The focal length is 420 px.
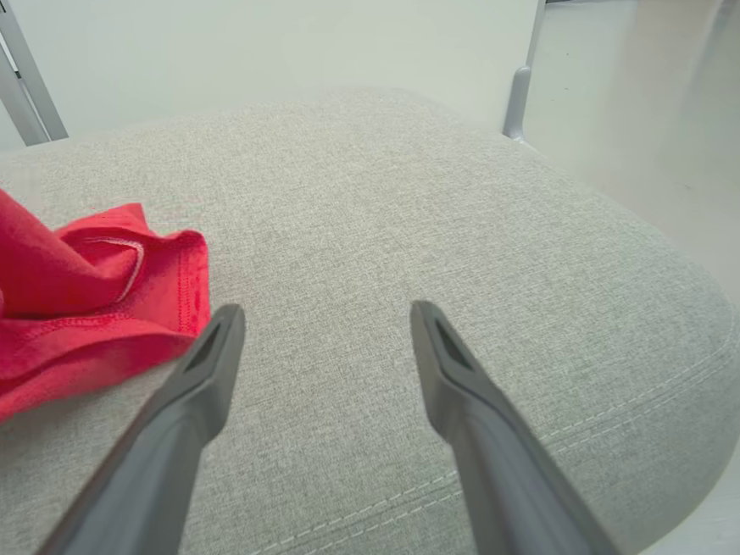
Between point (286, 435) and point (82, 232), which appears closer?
point (286, 435)

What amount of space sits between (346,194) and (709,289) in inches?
9.25

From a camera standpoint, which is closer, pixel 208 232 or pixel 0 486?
pixel 0 486

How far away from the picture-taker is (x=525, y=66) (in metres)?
0.996

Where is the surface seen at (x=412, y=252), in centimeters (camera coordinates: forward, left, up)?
(26.2, -2.5, 1.5)

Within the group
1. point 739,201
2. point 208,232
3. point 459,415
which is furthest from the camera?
point 739,201

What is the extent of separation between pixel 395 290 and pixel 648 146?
4.160 feet

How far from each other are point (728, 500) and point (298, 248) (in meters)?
0.617

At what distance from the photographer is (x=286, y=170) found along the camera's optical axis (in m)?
0.328

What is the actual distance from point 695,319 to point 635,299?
0.036 meters

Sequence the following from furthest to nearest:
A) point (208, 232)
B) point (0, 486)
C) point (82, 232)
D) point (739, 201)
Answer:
point (739, 201), point (208, 232), point (82, 232), point (0, 486)

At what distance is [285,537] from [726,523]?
0.596 m

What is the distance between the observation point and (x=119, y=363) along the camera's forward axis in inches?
7.11

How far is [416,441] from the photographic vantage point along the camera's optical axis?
0.191 m

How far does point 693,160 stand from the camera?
1189 mm

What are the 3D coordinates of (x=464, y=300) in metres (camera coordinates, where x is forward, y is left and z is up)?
(0.239, -0.051, -0.013)

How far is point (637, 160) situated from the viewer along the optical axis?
1160 millimetres

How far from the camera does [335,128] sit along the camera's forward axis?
39.7 cm

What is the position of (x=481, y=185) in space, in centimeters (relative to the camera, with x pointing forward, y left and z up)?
(32.4, -8.1, 6.8)

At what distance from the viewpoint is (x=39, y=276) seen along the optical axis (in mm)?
163

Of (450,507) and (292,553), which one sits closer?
(292,553)

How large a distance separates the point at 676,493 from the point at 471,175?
23.5 centimetres

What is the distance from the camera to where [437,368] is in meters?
0.088
